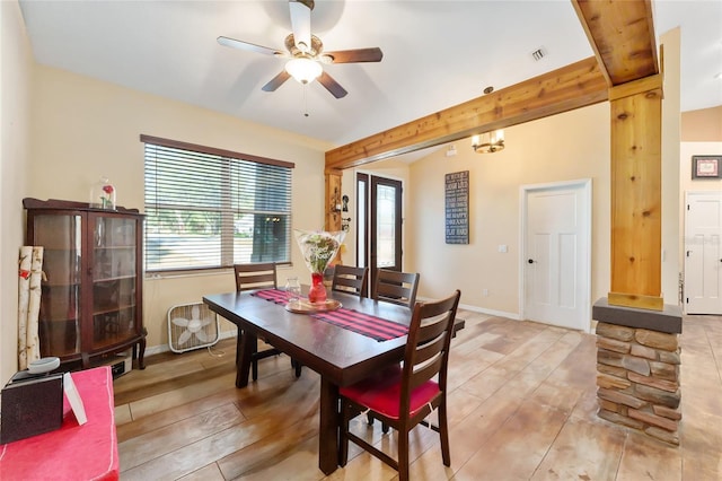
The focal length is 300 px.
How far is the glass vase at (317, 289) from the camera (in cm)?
223.0
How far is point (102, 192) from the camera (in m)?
2.729
